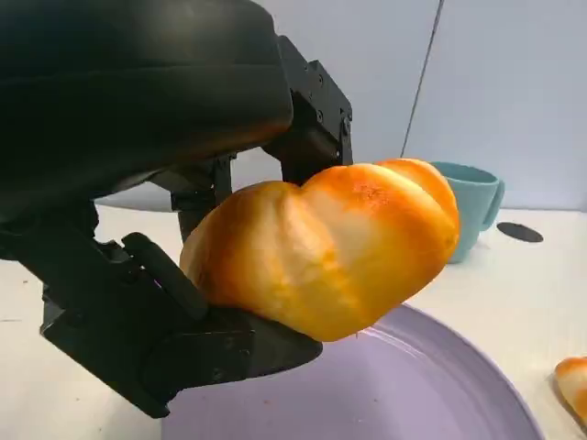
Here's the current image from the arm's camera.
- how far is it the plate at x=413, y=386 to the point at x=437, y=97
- Approx. 15.2 inches.
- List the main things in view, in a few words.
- Black gripper, bread-like items, purple plate, teal mug
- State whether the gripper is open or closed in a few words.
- Closed around an object
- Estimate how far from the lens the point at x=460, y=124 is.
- Approx. 20.3 inches.
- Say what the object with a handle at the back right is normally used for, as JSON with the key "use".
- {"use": "holding drinks"}
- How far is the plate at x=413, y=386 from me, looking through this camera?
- Approx. 9.9 inches.
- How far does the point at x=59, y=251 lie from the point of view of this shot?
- Approx. 2.8 inches.
